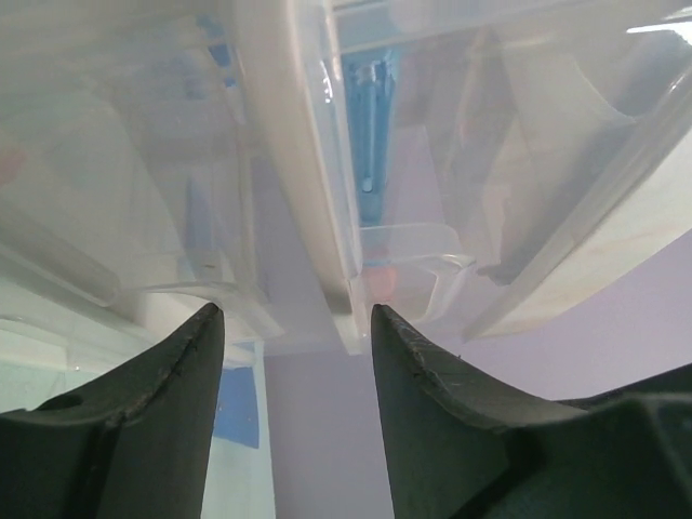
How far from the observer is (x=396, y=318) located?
0.128 metres

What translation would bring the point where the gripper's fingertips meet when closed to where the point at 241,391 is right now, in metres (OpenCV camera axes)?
(-0.086, 0.109, 0.289)

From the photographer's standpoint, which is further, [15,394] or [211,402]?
[15,394]

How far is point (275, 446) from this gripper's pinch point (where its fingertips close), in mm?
565

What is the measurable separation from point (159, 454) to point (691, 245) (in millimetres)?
822

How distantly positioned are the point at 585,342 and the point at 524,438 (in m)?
0.706

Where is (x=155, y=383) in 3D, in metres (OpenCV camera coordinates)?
(-0.035, 0.023, 0.083)

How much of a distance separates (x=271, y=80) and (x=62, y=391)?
0.198m

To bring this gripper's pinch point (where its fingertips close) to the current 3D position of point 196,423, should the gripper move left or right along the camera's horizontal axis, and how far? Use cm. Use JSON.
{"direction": "left", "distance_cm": 1.8}

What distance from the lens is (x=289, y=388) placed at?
66.9 cm

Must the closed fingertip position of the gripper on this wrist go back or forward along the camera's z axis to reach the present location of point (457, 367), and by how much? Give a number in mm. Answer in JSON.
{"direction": "back", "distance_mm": 52}

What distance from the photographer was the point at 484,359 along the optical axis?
2.198 ft

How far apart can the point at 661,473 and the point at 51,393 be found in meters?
0.227

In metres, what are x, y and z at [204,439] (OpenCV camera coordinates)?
(-0.033, 0.042, 0.106)

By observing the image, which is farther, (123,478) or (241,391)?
(241,391)

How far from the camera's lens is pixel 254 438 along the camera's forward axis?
45.2 cm

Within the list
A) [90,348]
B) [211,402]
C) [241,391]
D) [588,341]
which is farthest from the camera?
[588,341]

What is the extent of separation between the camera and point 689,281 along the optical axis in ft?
2.264

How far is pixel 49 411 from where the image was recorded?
0.066 meters

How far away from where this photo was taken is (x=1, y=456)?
0.039m

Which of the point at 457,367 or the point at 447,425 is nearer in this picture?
the point at 447,425

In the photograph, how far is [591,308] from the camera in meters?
0.684

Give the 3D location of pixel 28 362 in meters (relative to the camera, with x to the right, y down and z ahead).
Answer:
(-0.134, 0.044, 0.183)

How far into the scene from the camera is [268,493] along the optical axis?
1.817ft

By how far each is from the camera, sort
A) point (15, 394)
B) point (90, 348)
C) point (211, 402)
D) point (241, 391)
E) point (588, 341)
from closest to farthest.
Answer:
point (211, 402)
point (15, 394)
point (90, 348)
point (241, 391)
point (588, 341)

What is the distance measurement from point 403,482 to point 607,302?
68.2 centimetres

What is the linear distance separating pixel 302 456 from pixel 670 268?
23.11 inches
